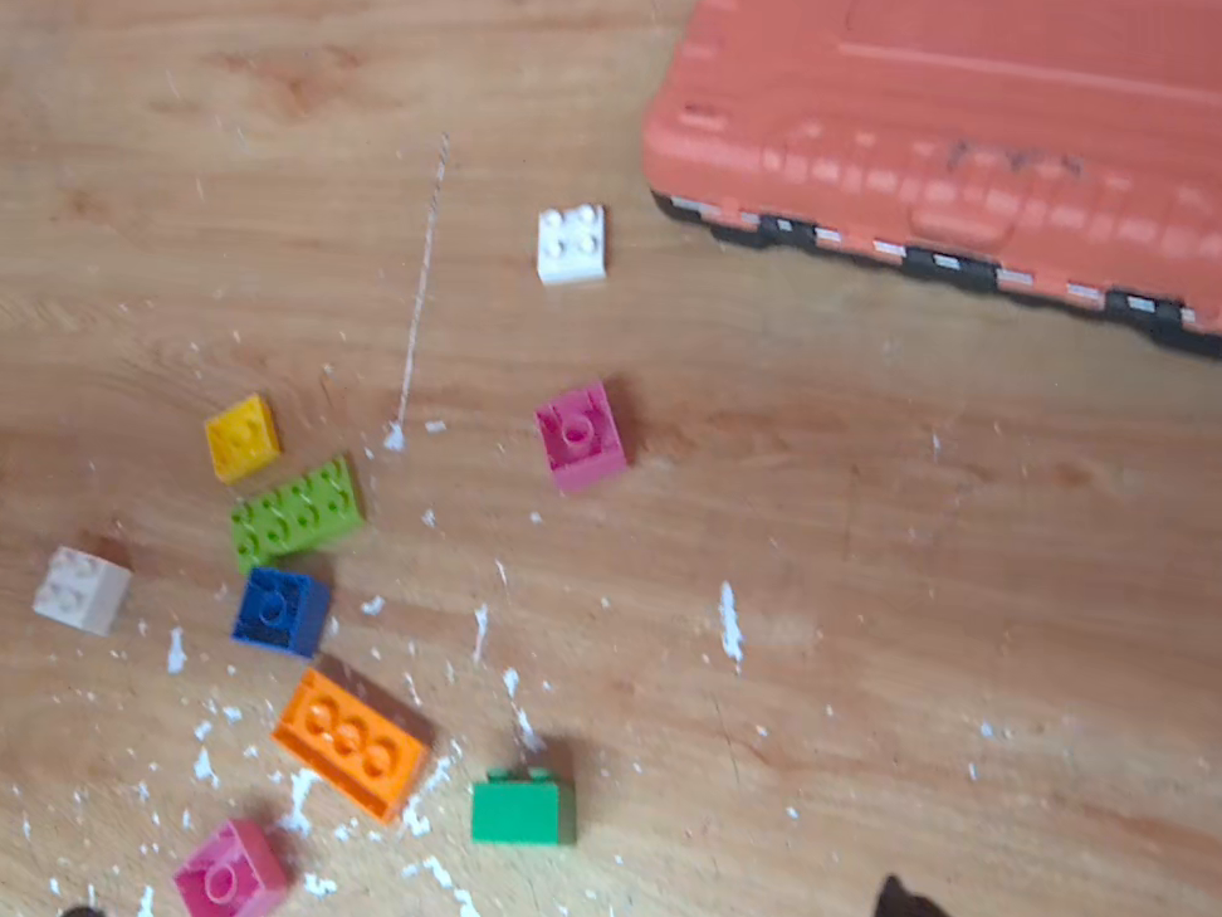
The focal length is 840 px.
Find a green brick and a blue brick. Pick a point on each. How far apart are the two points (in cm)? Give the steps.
Green brick: at (307, 512), depth ≈ 39.6 cm
Blue brick: at (282, 618), depth ≈ 36.8 cm
Offset in the image plane ≈ 4.2 cm
Depth offset = 39.6 - 36.8 = 2.8 cm
Total distance = √(offset in the image plane² + depth offset²) = √(4.2² + 2.8²) = 5.0 cm
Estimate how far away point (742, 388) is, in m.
0.368
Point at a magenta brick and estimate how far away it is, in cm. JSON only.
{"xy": [231, 879], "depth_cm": 34.2}
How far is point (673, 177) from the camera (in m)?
0.367
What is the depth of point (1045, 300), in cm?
33.8
